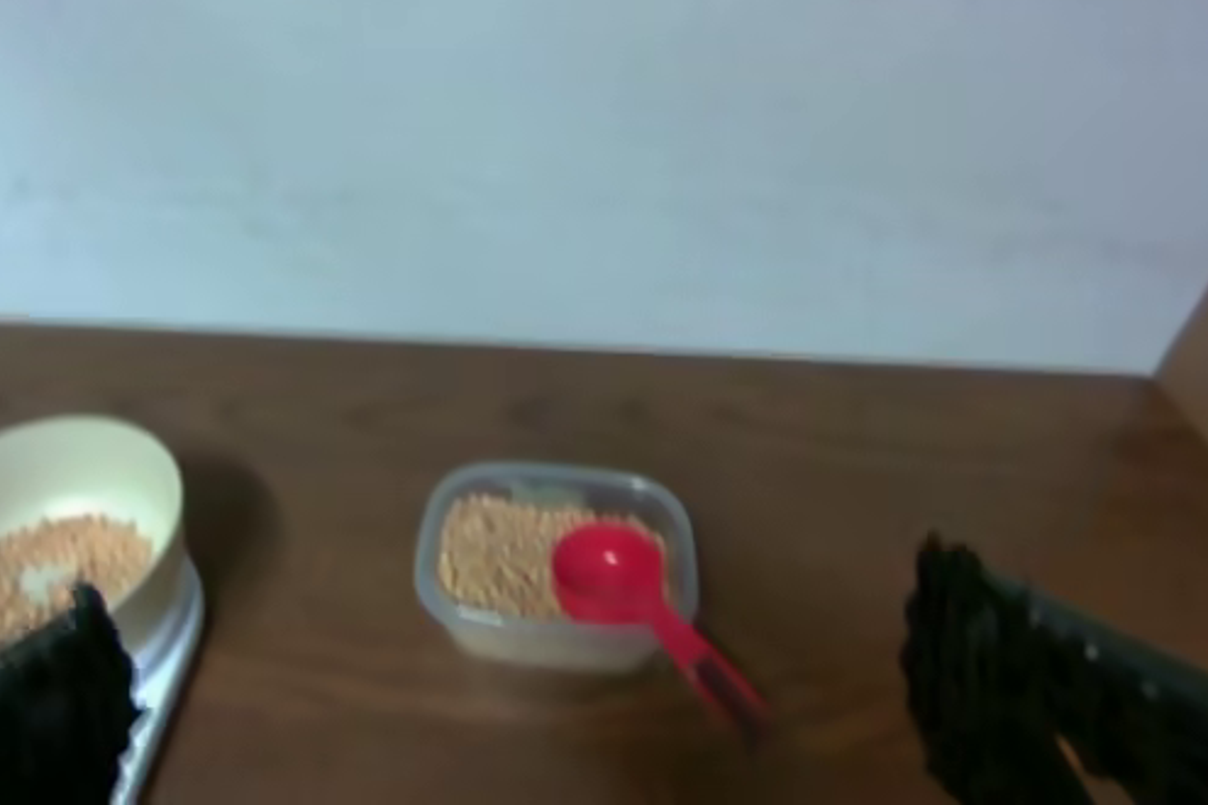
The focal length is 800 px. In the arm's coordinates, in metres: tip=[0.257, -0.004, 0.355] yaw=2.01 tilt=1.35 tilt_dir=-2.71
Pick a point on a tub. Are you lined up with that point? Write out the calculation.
Tub: at (494, 557)
Where the gripper would land if it went straight down: below the picture
Gap right in the picture: about 0.006 m
Gap up in the picture: about 0.256 m
Picture right, in the arm's axes = (cos(yaw), sin(yaw)) = (cos(2.01), sin(2.01)) = (-0.425, 0.905)
Picture up, in the arm's axes = (-sin(yaw), cos(yaw)) = (-0.905, -0.425)
Move = gap right * picture right + gap up * picture up = 0.006 * (-0.425, 0.905) + 0.256 * (-0.905, -0.425) = (-0.234, -0.103) m
Target = tip + move = (0.257, -0.004) + (-0.234, -0.103) = (0.023, -0.107) m
Distance to move = sqrt((-0.234)^2 + (-0.103)^2) = 0.256 m
Lined up (within 0.02 m)? 0.256 >= 0.02, so no
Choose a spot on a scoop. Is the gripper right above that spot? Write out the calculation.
Scoop: at (640, 601)
Where the gripper would land if it went straight down: below the picture
Gap right in the picture: about 0.087 m
Gap up in the picture: about 0.210 m
Picture right, in the arm's axes = (cos(yaw), sin(yaw)) = (cos(2.01), sin(2.01)) = (-0.425, 0.905)
Picture up, in the arm's axes = (-sin(yaw), cos(yaw)) = (-0.905, -0.425)
Move = gap right * picture right + gap up * picture up = 0.087 * (-0.425, 0.905) + 0.210 * (-0.905, -0.425) = (-0.227, -0.011) m
Target = tip + move = (0.257, -0.004) + (-0.227, -0.011) = (0.030, -0.015) m
Distance to move = sqrt((-0.227)^2 + (-0.011)^2) = 0.227 m
Lined up (within 0.02 m)? 0.227 >= 0.02, so no
